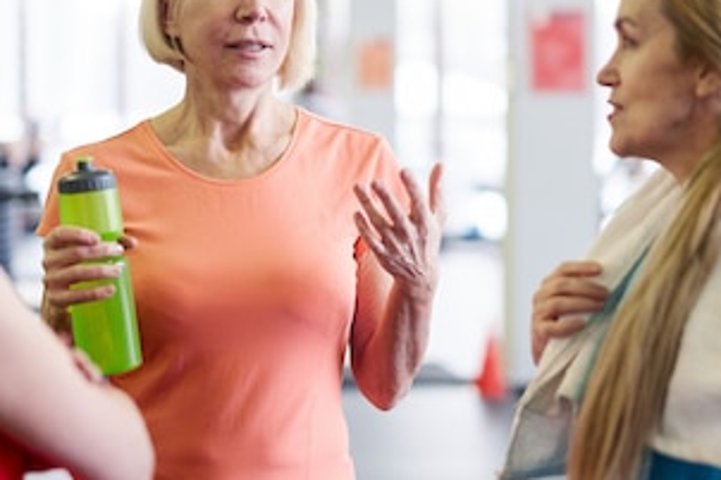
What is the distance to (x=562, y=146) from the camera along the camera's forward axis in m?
7.01

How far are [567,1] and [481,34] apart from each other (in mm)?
8008

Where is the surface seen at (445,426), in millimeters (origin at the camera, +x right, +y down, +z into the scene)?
(351, 770, 6466)

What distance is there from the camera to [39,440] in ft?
3.99

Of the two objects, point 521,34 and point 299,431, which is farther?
point 521,34

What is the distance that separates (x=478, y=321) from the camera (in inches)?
385

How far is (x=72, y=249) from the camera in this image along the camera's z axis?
165cm

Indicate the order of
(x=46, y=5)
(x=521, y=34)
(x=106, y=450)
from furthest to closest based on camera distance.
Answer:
1. (x=46, y=5)
2. (x=521, y=34)
3. (x=106, y=450)

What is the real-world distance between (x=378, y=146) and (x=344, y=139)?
0.04 m

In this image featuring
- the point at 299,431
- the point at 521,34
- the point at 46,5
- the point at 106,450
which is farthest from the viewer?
the point at 46,5

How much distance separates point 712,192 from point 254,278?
64cm

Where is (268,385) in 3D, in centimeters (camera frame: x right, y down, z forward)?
(-11, 17, 181)

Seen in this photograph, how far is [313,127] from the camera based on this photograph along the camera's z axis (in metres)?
1.95

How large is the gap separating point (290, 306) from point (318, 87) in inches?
482

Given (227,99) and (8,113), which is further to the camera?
(8,113)

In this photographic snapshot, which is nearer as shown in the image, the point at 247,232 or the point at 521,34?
the point at 247,232

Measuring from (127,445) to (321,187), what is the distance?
0.67m

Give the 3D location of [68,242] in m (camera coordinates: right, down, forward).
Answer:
(-0.31, 0.00, 1.66)

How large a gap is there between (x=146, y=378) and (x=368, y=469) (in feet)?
12.9

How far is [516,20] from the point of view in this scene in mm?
7039

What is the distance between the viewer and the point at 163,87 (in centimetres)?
1565

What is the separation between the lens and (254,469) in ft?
5.87

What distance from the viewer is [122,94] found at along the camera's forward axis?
1585 cm
